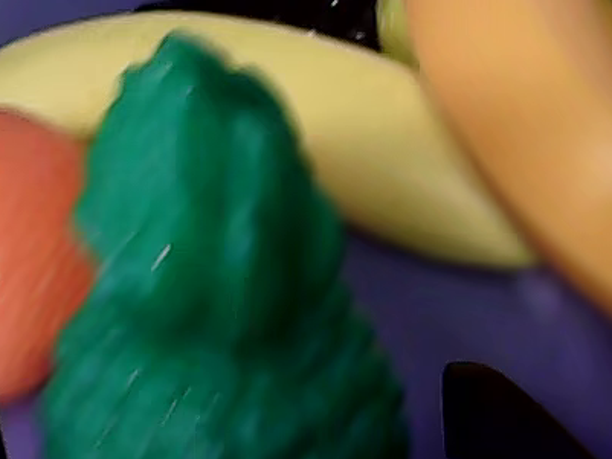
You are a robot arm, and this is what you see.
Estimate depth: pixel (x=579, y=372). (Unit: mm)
159 mm
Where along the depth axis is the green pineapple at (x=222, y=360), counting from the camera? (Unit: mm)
101 mm
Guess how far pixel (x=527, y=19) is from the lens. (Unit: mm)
162 mm
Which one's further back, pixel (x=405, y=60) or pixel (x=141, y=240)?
Pixel (x=405, y=60)
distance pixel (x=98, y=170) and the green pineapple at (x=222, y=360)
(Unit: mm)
23 mm
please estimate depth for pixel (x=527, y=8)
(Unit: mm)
163 mm
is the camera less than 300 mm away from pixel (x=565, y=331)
Yes
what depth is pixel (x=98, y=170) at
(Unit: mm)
98 mm
